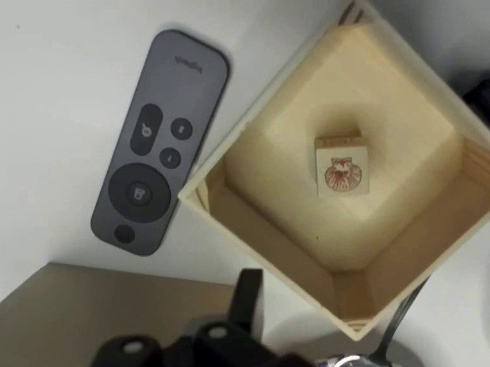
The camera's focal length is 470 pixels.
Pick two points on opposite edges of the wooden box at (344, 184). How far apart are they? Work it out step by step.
True size: about 13.1 cm
Edge pixels: (262, 264), (447, 85)
Size in the image = sqrt((447 - 262)^2 + (264 - 85)^2) = 257 px
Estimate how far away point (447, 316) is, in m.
0.34
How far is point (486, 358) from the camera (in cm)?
35.6
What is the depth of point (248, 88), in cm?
28.2
